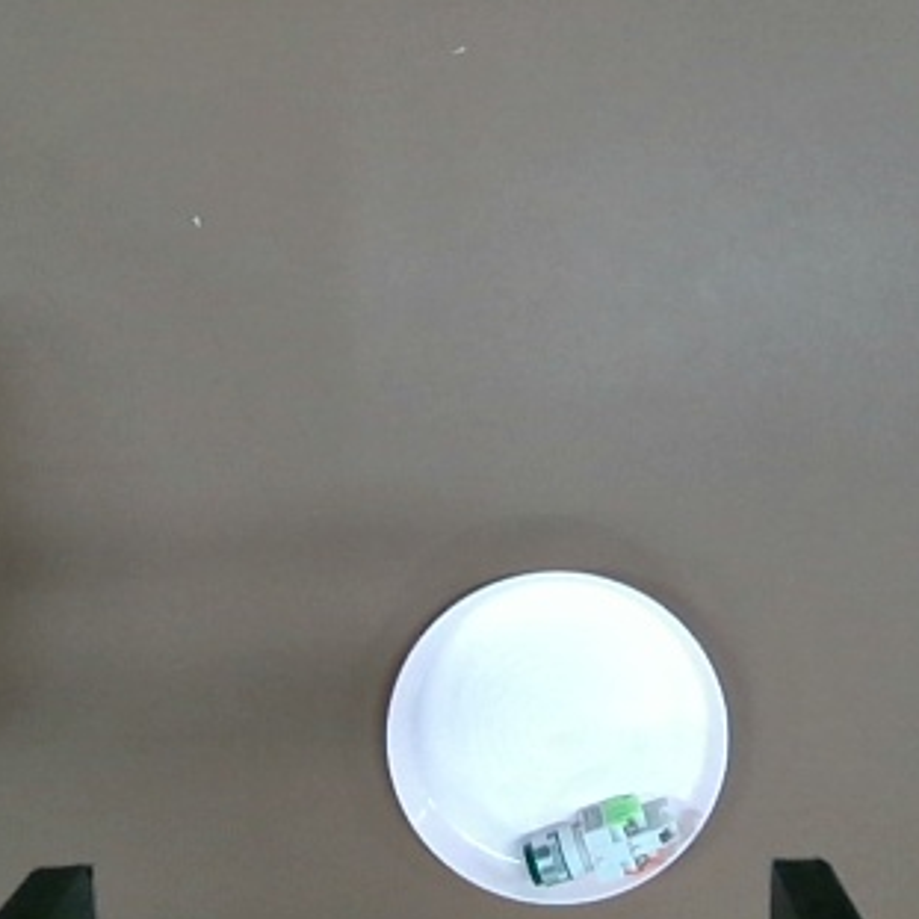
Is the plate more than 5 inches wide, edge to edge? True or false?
true
